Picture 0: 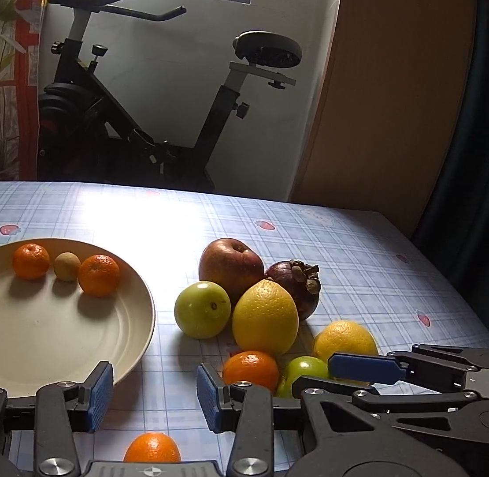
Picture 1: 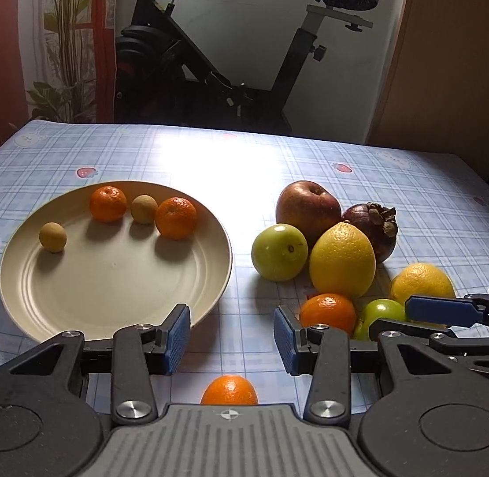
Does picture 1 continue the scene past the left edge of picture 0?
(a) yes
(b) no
a
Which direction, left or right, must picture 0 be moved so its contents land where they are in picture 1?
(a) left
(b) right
b
